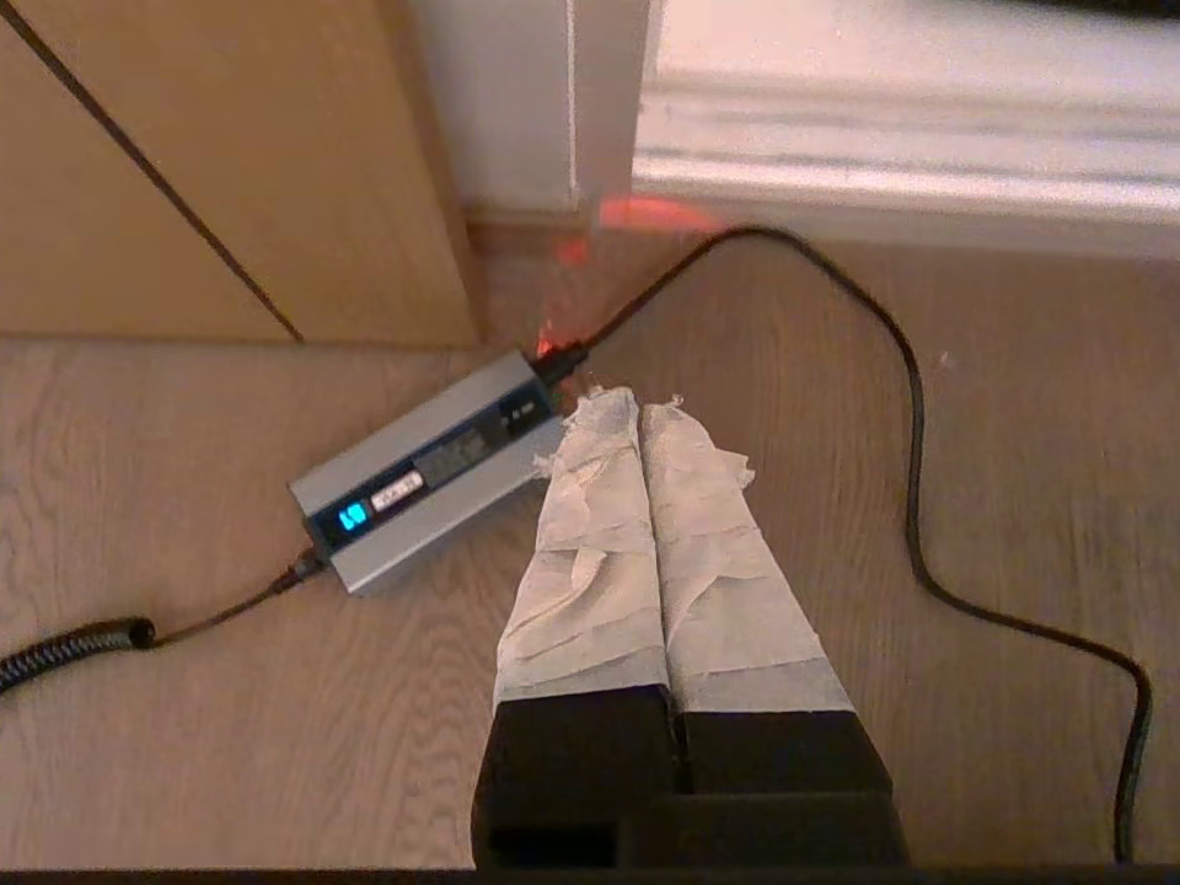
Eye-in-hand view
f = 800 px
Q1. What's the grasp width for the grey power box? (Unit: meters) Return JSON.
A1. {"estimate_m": 0.101}

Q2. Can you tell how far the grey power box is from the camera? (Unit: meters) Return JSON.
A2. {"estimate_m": 0.642}

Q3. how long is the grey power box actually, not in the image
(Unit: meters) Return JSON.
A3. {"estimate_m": 0.222}

